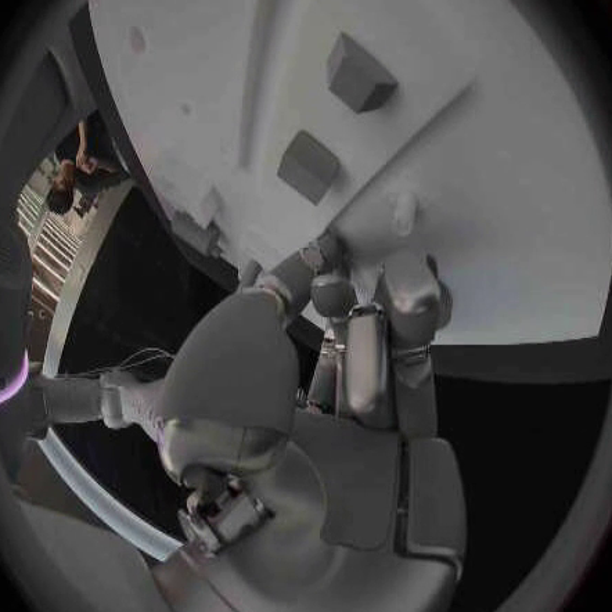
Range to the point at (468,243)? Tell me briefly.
7.6 centimeters from the camera.

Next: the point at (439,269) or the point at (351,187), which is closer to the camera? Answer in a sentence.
That would be the point at (351,187).

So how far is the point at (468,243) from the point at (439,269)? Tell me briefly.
Best guess: 2.8 centimeters.

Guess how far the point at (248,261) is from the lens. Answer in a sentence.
The point at (248,261) sits about 20.5 centimeters away.

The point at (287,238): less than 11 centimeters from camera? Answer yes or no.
No.

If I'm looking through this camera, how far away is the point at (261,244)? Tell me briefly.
Close to 17.6 centimeters.

